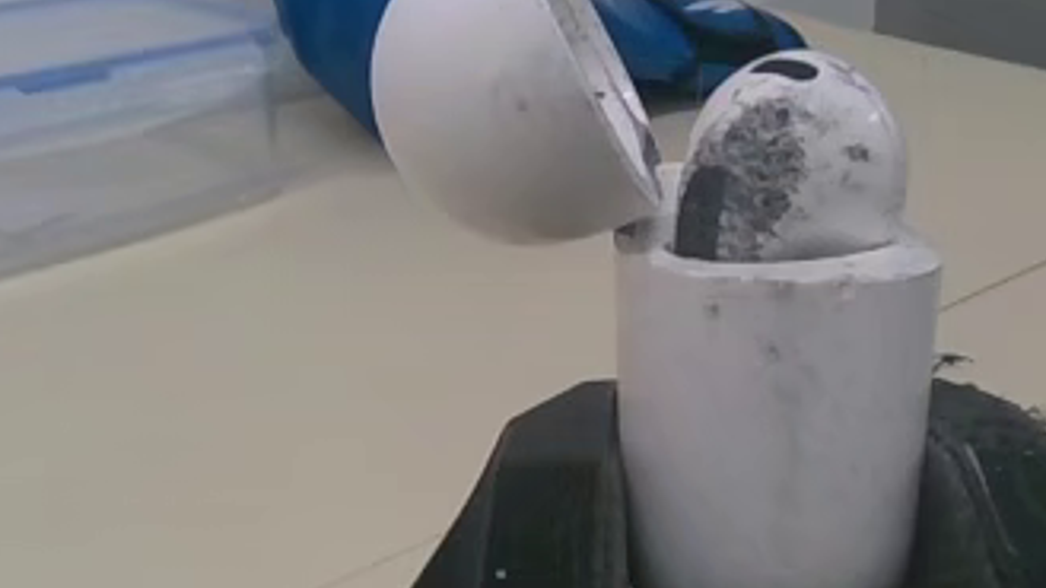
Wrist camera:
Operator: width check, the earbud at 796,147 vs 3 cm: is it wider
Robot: Nope
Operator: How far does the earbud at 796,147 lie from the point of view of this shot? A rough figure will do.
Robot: Roughly 7 cm
